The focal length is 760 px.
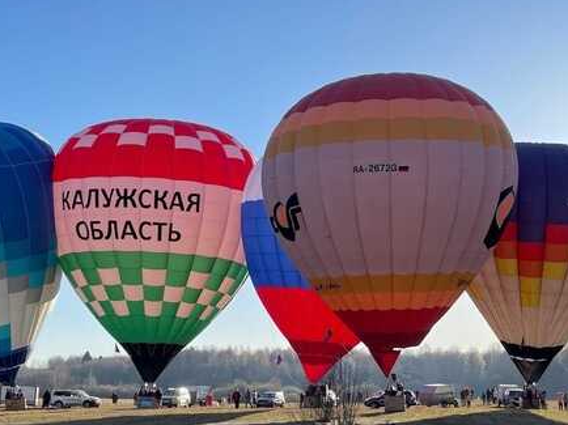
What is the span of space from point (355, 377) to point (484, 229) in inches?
435

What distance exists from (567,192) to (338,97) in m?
9.16

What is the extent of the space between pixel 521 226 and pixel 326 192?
8055 millimetres

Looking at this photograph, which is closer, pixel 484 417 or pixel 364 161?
pixel 364 161

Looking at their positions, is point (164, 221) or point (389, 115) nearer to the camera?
point (389, 115)

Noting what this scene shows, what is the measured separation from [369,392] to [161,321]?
16.4m

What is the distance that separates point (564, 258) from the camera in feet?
83.3

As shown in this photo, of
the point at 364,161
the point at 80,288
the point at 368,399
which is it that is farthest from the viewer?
the point at 368,399

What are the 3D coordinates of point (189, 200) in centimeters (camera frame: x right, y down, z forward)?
(-369, -41, 3057)

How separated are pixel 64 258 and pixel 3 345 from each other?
408cm

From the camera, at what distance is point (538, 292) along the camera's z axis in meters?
25.8

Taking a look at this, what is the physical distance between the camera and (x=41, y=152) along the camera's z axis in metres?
31.5

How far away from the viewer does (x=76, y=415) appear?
30.4 metres

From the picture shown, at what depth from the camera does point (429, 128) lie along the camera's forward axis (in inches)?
831

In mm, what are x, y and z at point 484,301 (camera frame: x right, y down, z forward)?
(7425, 3264, 27404)

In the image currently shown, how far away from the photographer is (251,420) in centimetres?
2594

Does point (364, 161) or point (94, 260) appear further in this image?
point (94, 260)

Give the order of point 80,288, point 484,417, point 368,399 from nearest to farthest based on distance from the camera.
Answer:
point 484,417 < point 80,288 < point 368,399

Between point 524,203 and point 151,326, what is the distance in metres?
15.4

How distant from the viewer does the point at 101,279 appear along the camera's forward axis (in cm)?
2993

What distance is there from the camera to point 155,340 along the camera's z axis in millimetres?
31219

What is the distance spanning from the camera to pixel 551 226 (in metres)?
25.4

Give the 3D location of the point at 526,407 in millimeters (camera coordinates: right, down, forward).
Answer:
(10915, 8721, 32699)
